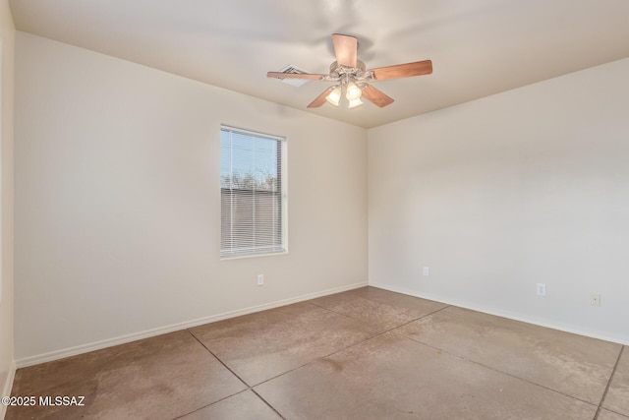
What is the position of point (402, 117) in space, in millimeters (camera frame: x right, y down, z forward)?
(1242, -1305, 4301)

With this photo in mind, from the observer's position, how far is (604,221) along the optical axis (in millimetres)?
2797

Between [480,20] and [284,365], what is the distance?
290 centimetres

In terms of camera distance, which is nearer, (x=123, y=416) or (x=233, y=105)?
(x=123, y=416)

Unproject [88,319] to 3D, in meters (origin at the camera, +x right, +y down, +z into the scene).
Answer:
(-1.87, 0.91, 2.53)

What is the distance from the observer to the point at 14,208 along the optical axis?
7.35 feet

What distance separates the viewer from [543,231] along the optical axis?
3.14m

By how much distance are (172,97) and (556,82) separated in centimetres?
382

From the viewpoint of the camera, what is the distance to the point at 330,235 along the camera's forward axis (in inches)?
171

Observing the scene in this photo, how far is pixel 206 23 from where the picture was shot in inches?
86.4

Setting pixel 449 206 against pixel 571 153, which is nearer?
pixel 571 153

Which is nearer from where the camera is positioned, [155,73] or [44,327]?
[44,327]

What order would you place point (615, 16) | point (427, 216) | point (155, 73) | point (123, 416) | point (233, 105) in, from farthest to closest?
point (427, 216), point (233, 105), point (155, 73), point (615, 16), point (123, 416)

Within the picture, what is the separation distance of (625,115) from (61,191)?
15.8ft

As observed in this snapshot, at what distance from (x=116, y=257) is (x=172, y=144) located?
3.77 ft

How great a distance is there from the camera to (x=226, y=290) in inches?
131

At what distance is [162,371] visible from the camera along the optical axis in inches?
88.0

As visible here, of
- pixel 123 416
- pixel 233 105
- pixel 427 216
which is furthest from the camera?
pixel 427 216

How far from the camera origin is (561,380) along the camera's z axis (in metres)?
2.11

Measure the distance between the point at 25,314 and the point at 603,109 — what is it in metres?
5.15

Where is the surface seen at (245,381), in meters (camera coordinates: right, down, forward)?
(-0.48, 1.19, 2.11)

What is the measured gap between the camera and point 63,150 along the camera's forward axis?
95.7 inches

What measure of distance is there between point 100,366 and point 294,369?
1.46 metres
